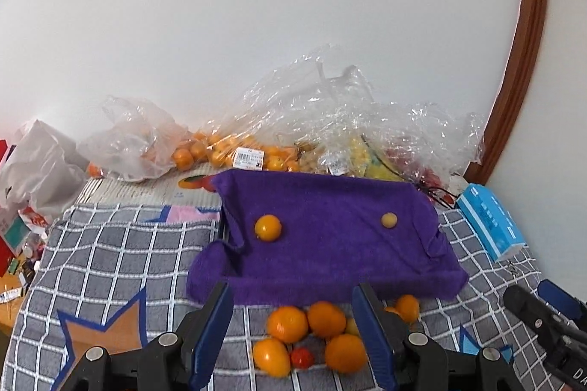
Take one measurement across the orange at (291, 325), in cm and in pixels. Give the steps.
Real span ≈ 4.2 cm
Edges: (270, 314), (307, 334)
Span in pixels = √((307 - 270)² + (334 - 314)²) = 42 px
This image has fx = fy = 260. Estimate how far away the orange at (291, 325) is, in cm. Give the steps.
Depth = focal length · real span / span in pixels = 260 · 4.2 / 42 = 26.0 cm
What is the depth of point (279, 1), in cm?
34.1
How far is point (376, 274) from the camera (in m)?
0.331
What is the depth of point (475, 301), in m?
0.307
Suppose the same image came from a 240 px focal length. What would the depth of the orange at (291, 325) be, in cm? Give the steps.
Depth = focal length · real span / span in pixels = 240 · 4.2 / 42 = 24.0 cm
